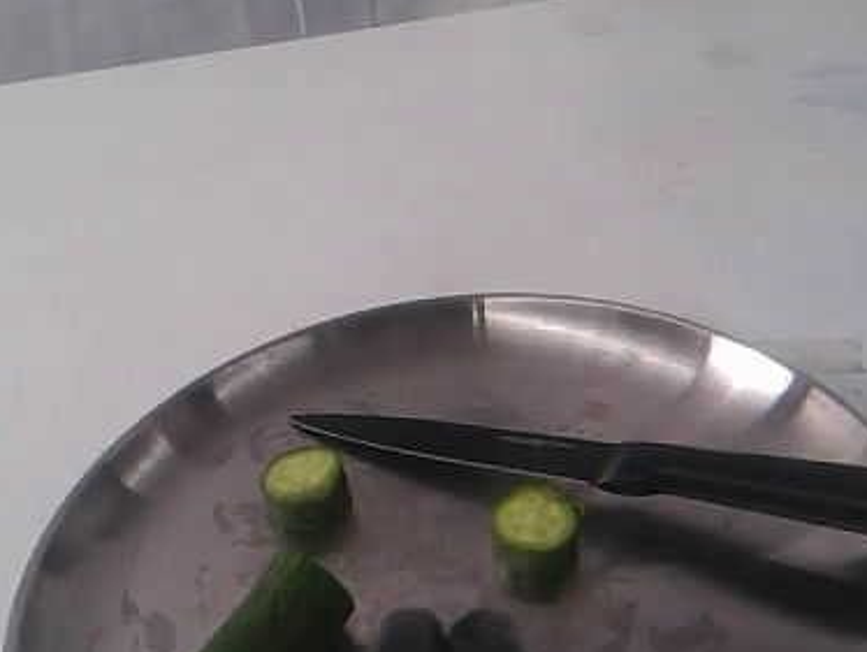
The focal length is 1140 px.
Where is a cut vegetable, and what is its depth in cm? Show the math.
Position in the image: (536, 520)
Edge pixels: (536, 486), (536, 595)
Size in the image = 595 − 486 = 109 px
Actual size ≈ 3.3 cm
Depth = focal length × actual size / size in the image = 1140 × 3.3 / 109 = 34.5 cm
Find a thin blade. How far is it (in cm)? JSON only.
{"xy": [511, 451], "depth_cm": 36.4}
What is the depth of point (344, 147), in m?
0.586
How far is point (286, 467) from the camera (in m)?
0.363
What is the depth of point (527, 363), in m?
0.411
